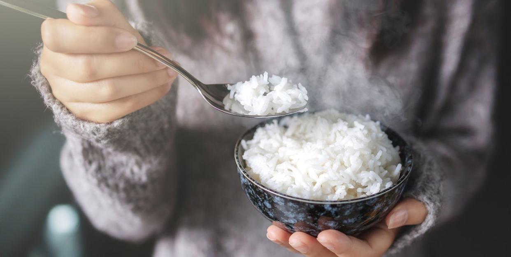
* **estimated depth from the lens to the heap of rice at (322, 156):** 0.273m
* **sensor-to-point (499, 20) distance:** 0.351m
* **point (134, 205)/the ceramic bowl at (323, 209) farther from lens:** point (134, 205)
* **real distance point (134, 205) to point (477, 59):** 0.332m
